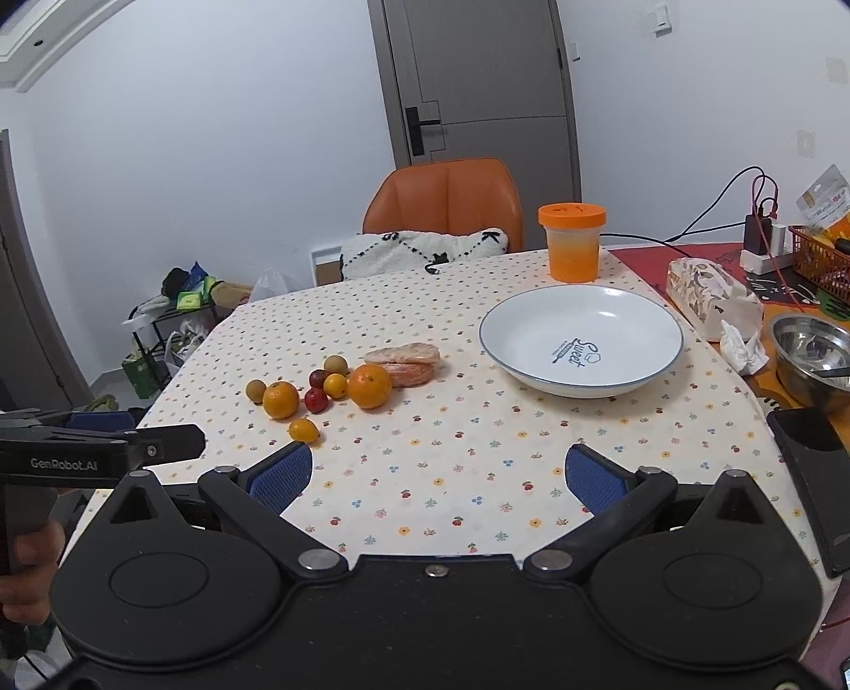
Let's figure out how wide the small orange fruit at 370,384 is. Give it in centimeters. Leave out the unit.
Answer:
4.0
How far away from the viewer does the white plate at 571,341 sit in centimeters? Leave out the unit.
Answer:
40.4
